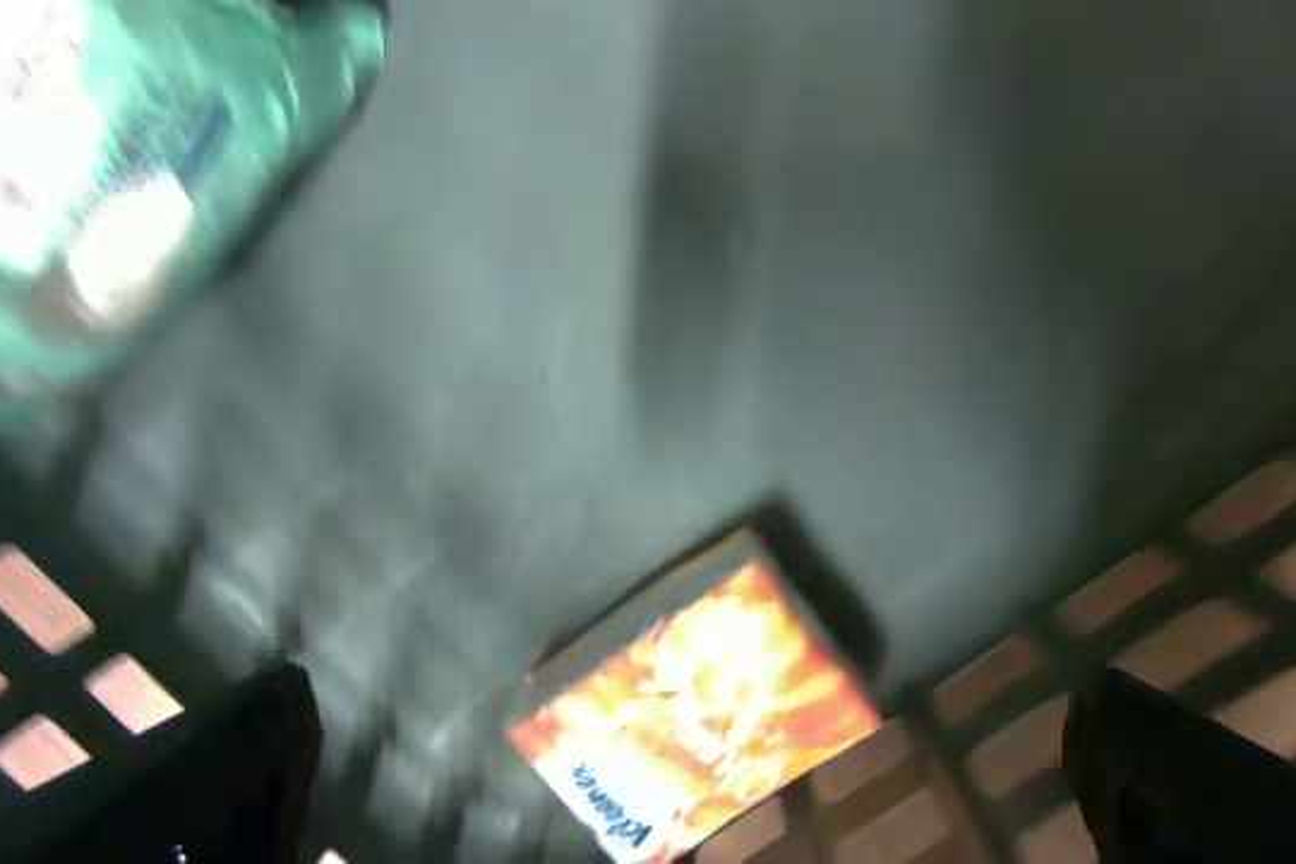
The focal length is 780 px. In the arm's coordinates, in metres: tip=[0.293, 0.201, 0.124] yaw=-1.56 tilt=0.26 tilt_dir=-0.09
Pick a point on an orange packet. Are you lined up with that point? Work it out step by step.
Orange packet: pixel (697, 697)
Where the gripper would land: (676, 486)
Error right in the image ≈ 0.005 m
Error up in the image ≈ -0.050 m
Image right, in the arm's axes = (cos(yaw), sin(yaw)) = (cos(-1.56), sin(-1.56)) = (0.011, -1.000)
Image up, in the arm's axes = (-sin(yaw), cos(yaw)) = (1.000, 0.011)
Move = error right × image right + error up × image up = 0.005 × (0.011, -1.000) + (-0.050) × (1.000, 0.011) = (-0.050, -0.006) m
Target = tip + move = (0.293, 0.201) + (-0.050, -0.006) = (0.243, 0.195) m
Length of the move = √((-0.050)² + (-0.006)²) = 0.050 m
Lined up (within 0.02 m)? 0.050 ≥ 0.02, so no
